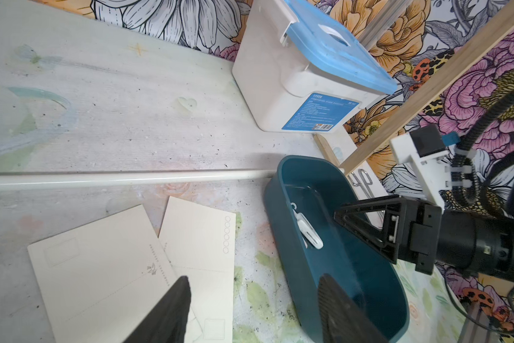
the 3d offset from hand to the white bin seen at (308, 77) in hand frame
Give it in cm.
Answer:
Right 8.3 centimetres, up 6.9 centimetres and forward 29.4 centimetres
